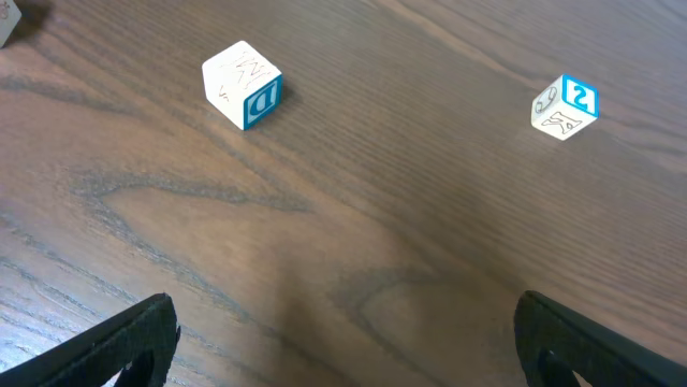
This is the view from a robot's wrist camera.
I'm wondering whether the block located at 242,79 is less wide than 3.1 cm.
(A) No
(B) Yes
(A)
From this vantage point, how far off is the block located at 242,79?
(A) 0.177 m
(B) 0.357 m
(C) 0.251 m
(A)
